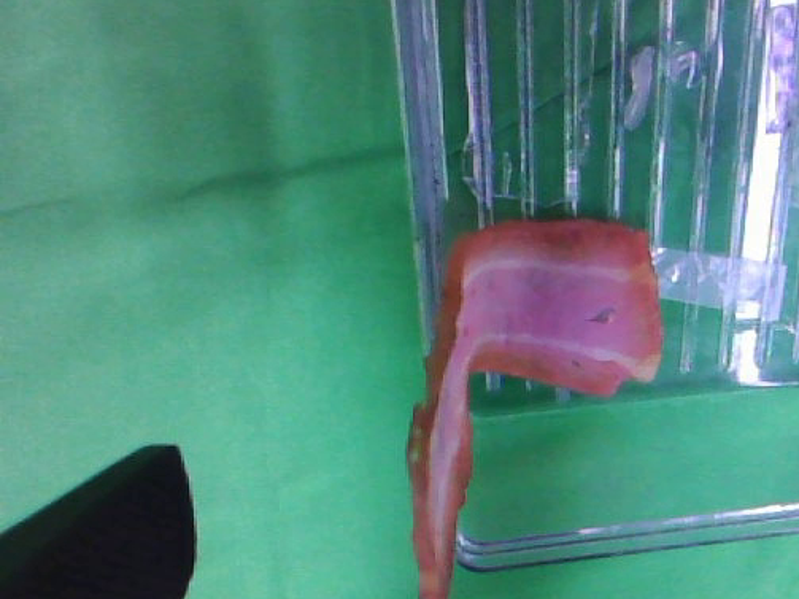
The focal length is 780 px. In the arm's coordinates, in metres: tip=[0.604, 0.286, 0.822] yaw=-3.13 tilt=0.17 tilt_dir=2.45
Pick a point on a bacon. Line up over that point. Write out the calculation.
Bacon: at (548, 301)
Going straight down, the gripper lands at: (461, 282)
Gap right in the picture ≈ 0.024 m
Gap up in the picture ≈ -0.011 m
Picture right, in the arm's axes = (cos(yaw), sin(yaw)) = (cos(-3.13), sin(-3.13)) = (-1.000, -0.012)
Picture up, in the arm's axes = (-sin(yaw), cos(yaw)) = (0.012, -1.000)
Move = gap right × picture right + gap up × picture up = 0.024 × (-1.000, -0.012) + (-0.011) × (0.012, -1.000) = (-0.024, 0.011) m
Target = tip + move = (0.604, 0.286) + (-0.024, 0.011) = (0.580, 0.297) m
Distance to move = √((-0.024)² + 0.011²) = 0.026 m
Lined up before moving (within 0.02 m)? 0.026 ≥ 0.02, so no
